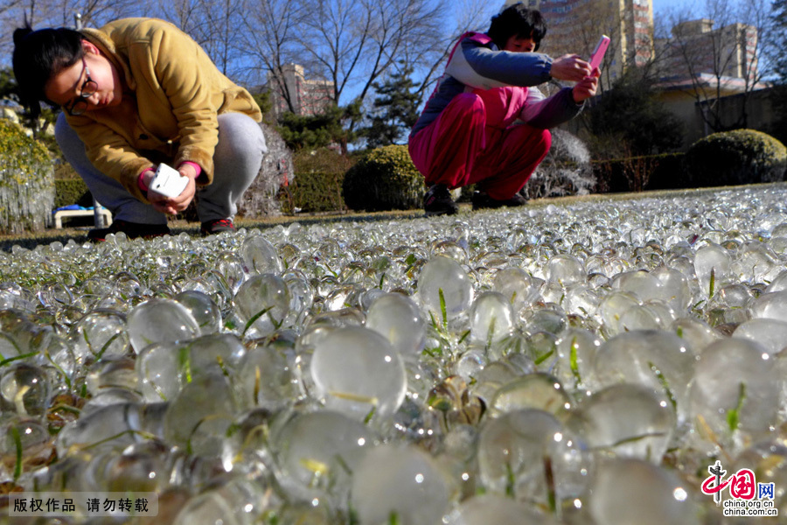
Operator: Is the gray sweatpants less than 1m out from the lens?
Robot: No.
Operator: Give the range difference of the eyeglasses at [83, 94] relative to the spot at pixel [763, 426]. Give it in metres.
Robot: 1.03
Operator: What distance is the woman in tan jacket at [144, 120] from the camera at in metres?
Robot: 1.91
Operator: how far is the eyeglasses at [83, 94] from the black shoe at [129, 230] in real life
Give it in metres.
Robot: 0.51
